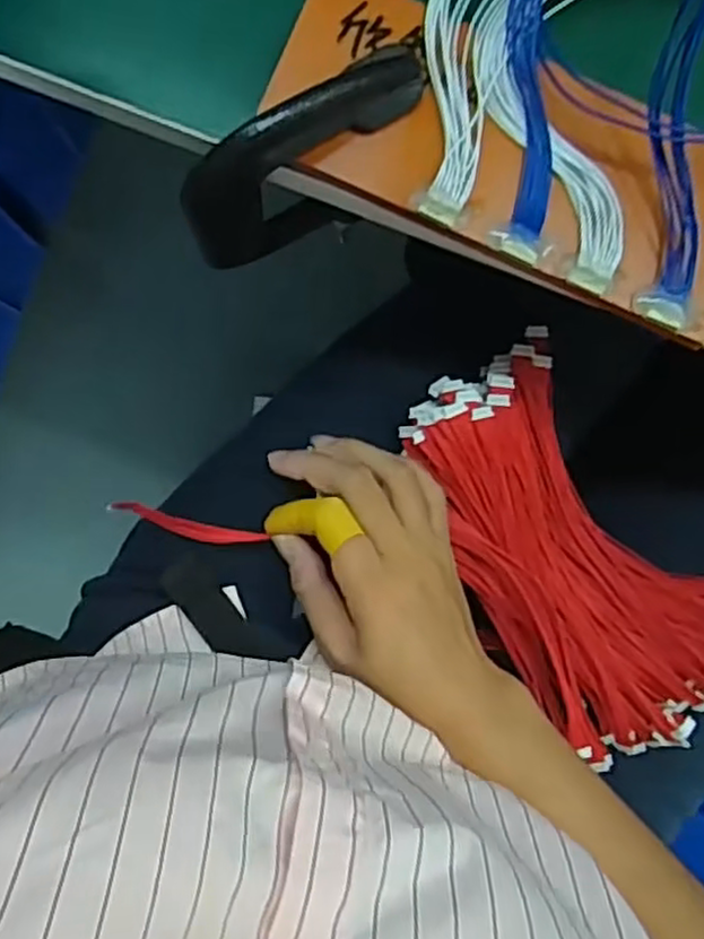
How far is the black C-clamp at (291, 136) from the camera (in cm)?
35.7
